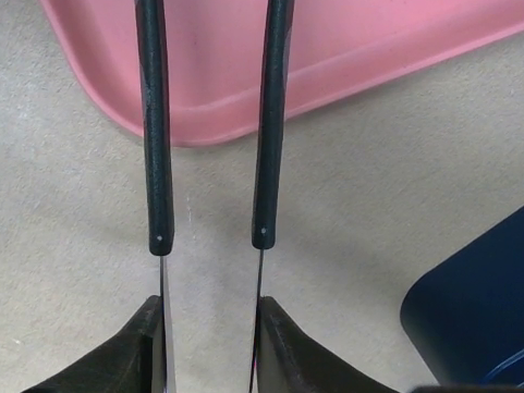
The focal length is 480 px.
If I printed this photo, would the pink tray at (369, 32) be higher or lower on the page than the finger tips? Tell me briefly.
In the photo, the pink tray at (369, 32) appears higher than the finger tips.
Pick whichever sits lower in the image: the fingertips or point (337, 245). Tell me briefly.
The fingertips are lower in the image.
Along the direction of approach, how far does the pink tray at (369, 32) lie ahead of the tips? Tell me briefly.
6 cm or so.
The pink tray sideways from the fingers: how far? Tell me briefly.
Something like 5 cm right.
